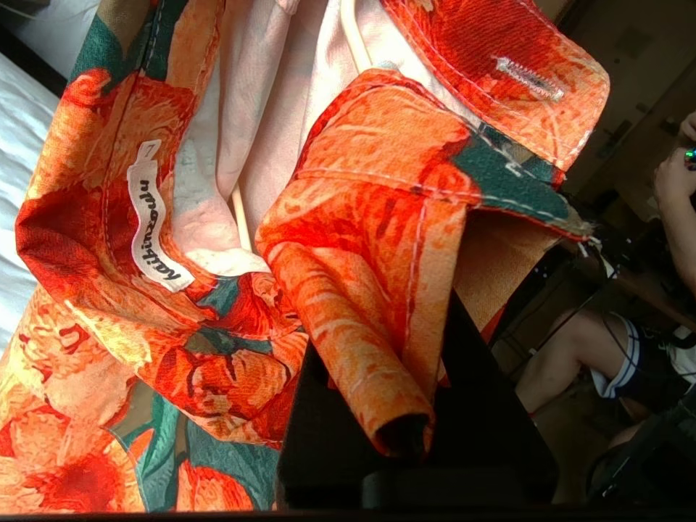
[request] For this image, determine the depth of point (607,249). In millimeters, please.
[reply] 1053mm
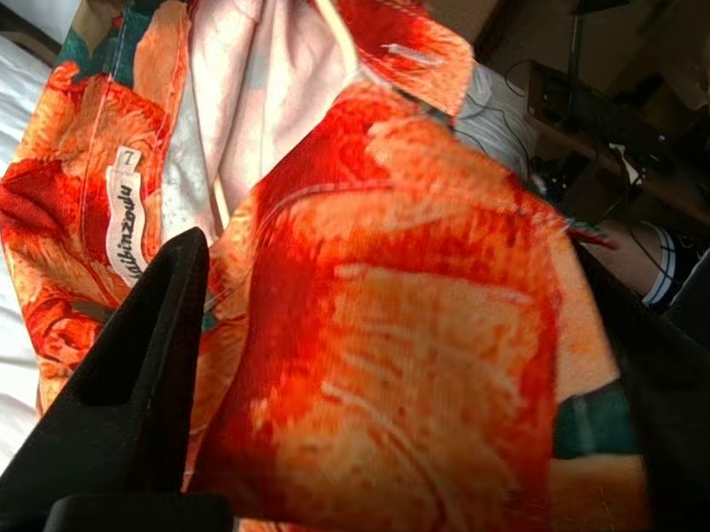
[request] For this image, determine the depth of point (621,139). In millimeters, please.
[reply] 1121mm
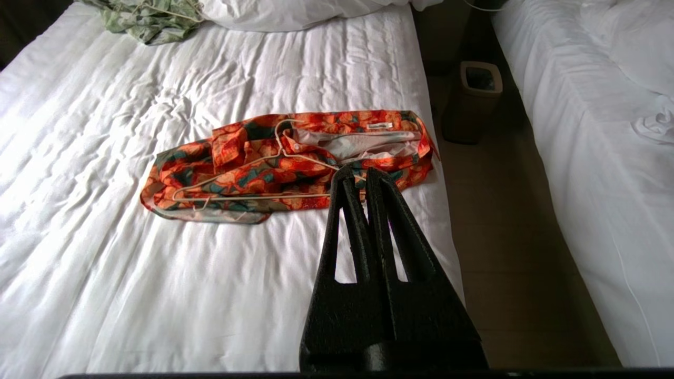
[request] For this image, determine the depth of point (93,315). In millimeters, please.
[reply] 529mm
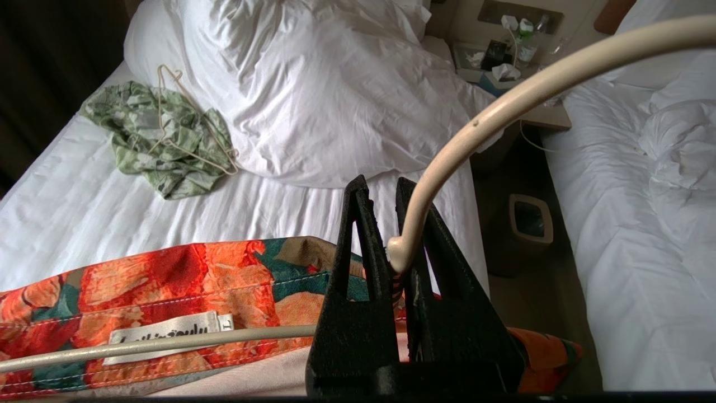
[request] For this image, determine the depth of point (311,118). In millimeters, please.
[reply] 878mm
